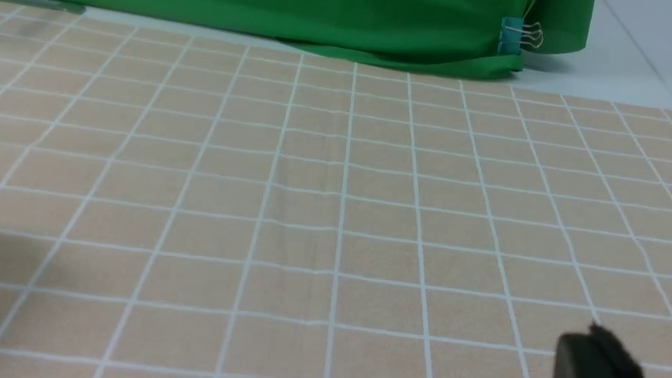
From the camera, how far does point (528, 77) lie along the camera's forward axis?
63.9 centimetres

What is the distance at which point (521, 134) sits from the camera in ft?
1.75

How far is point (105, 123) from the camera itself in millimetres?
475

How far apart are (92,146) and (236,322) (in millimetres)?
180

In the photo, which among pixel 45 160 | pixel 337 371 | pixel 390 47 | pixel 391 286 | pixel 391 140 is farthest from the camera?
pixel 390 47

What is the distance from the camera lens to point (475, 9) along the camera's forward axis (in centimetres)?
59.7

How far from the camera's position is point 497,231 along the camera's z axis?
1.366 feet

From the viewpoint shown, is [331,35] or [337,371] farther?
[331,35]

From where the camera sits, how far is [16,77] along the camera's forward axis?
0.52 meters

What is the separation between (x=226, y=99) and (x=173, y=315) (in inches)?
9.13

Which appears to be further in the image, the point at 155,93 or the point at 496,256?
the point at 155,93

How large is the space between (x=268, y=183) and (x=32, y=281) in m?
0.14

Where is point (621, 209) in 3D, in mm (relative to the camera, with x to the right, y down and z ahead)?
(192, 14, 455)

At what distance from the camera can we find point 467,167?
0.48 m

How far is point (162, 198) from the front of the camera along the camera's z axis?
0.41 metres

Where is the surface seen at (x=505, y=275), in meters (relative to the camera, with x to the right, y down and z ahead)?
(0.093, 0.048, 0.379)

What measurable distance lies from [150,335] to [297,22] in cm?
37.9

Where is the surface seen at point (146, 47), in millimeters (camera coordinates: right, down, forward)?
(-153, -115, 590)

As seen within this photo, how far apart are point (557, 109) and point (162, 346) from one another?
404 mm

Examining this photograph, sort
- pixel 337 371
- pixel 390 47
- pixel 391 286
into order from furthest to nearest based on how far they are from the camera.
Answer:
pixel 390 47, pixel 391 286, pixel 337 371

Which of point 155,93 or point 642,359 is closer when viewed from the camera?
point 642,359

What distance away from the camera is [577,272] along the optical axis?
0.39 meters

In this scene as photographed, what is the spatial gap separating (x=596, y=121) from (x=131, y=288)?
0.40 meters
